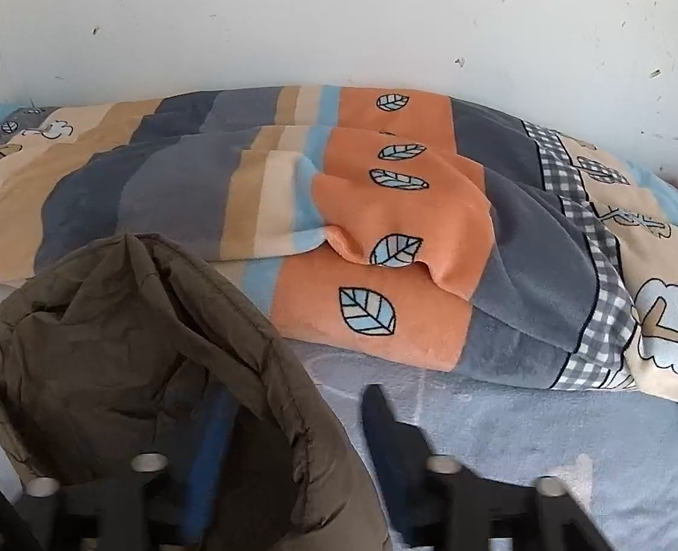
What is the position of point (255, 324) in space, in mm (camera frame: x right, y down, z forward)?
(-30, 17, 129)

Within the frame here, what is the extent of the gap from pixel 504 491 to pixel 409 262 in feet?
0.787

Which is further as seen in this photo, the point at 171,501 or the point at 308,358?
the point at 308,358

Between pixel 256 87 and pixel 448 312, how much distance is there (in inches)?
19.80

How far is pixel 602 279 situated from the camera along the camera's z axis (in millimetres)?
285

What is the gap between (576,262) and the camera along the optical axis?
0.961 ft

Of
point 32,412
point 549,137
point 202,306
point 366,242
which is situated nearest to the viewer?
point 202,306

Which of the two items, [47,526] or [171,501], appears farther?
[171,501]

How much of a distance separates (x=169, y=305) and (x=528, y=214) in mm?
314

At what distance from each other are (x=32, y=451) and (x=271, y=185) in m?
0.299

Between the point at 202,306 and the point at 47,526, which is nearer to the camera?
the point at 47,526

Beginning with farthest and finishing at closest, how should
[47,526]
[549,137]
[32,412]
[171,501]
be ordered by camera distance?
[549,137] > [32,412] > [171,501] > [47,526]

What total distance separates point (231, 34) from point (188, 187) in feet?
1.396

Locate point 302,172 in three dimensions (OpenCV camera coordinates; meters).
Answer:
(-0.033, -0.099, 0.346)

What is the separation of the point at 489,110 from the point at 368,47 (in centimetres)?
23.0

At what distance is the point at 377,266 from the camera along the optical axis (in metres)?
0.316

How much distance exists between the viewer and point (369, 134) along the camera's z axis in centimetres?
41.5

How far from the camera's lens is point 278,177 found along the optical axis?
1.126 feet

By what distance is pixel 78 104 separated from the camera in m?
0.642

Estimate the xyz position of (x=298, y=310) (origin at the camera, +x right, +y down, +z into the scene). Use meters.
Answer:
(-0.034, 0.029, 0.308)

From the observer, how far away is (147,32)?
54.2 cm

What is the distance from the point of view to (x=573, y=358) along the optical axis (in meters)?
0.304

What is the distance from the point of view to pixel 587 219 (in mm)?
344
